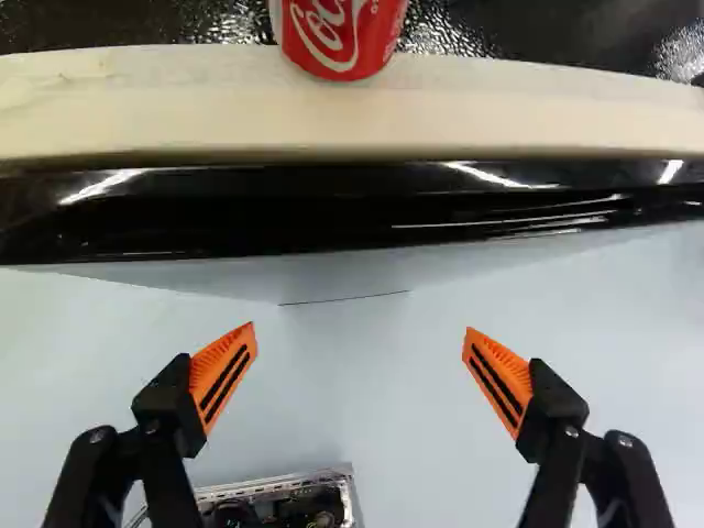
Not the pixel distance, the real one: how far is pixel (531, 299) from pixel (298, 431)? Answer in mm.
960 mm.
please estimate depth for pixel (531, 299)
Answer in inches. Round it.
40 in.
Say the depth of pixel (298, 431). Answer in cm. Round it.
81 cm.
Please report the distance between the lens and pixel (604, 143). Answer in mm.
144 mm.
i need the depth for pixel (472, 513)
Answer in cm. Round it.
85 cm.
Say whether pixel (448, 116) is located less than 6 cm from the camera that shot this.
Nope.
